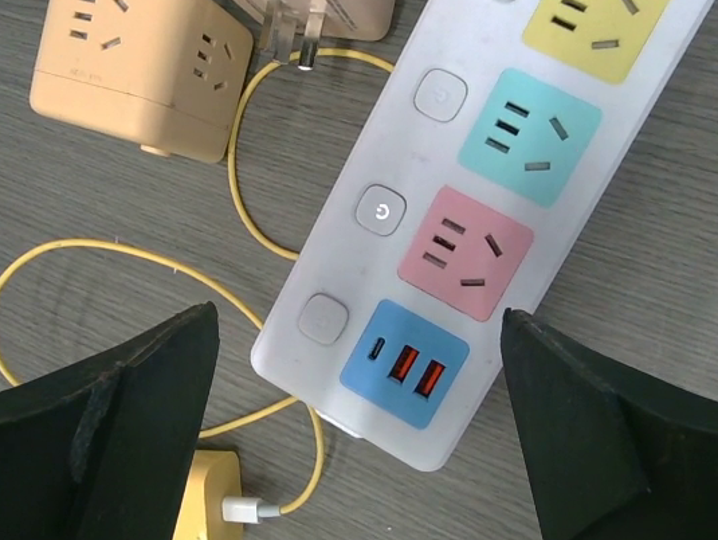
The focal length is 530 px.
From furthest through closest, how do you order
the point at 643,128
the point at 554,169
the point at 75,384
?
the point at 643,128 → the point at 554,169 → the point at 75,384

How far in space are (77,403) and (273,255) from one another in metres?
0.15

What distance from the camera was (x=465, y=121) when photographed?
166mm

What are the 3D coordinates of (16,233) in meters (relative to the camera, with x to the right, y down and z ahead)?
(-0.172, -0.019, 0.263)

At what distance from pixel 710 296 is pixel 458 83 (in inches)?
4.48

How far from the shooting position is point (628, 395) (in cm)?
8.5

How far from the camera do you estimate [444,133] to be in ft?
0.55

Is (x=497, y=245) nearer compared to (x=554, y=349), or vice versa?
(x=554, y=349)

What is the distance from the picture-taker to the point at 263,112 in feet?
0.73

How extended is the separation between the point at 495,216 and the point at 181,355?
102 mm

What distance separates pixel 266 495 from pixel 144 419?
0.14 meters

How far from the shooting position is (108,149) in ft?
0.81

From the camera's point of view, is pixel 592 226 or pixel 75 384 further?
pixel 592 226

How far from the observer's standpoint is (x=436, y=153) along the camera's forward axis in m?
0.17

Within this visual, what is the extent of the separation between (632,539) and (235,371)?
7.14 inches

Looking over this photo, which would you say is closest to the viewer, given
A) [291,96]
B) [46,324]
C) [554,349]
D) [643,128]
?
[554,349]

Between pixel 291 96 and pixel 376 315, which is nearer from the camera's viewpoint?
pixel 376 315

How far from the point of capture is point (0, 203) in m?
0.27

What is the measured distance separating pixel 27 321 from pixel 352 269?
18.7cm

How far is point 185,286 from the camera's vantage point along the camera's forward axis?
0.777ft

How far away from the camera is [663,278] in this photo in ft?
0.60

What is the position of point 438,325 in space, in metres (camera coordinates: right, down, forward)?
(0.026, 0.018, 0.173)

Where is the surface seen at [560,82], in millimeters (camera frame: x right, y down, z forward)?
(62, -58, 159)
